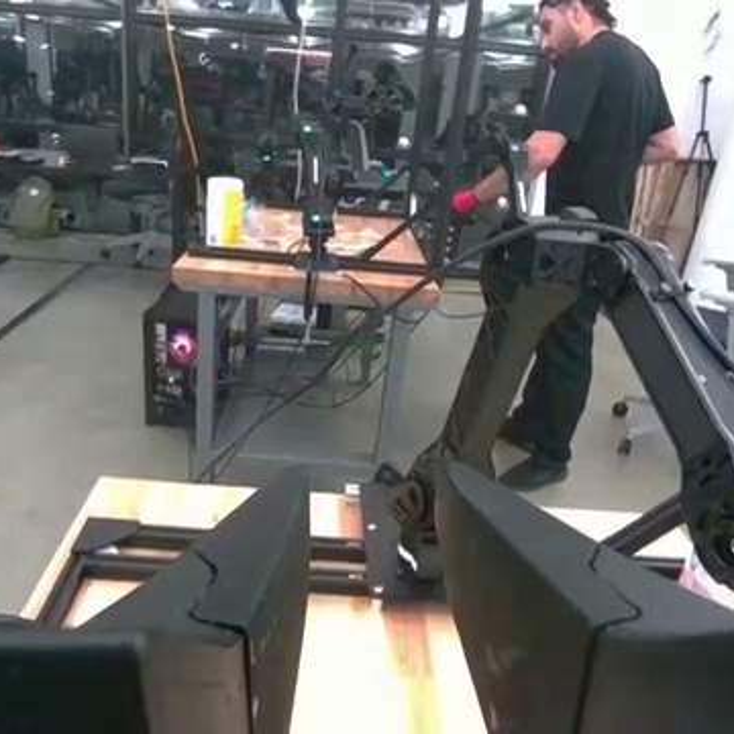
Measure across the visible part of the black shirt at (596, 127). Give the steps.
Physical span ≈ 33.0 cm
Edge pixels: (544, 110), (645, 144)
Span in the image = √((645 − 544)² + (144 − 110)²) = 107 px
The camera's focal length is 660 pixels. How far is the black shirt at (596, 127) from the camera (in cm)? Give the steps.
Distance = focal length × physical span ÷ span in the image = 660 × 33.0 ÷ 107 = 203.6 cm
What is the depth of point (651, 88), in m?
2.012
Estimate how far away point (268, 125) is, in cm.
436.3
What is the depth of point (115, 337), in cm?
358.4
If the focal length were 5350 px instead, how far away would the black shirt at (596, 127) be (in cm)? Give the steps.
Distance = focal length × physical span ÷ span in the image = 5350 × 33.0 ÷ 107 = 1650.0 cm
